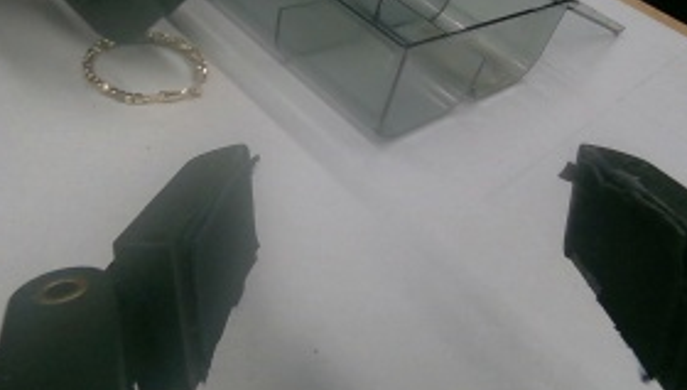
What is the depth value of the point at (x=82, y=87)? Depth: 7.4 in.
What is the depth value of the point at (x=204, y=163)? Depth: 3.6 in.
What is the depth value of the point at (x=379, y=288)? Depth: 6.2 in.
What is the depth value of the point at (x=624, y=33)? Depth: 13.6 in.
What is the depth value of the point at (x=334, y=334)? Depth: 5.7 in.
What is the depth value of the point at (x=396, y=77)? Depth: 7.1 in.
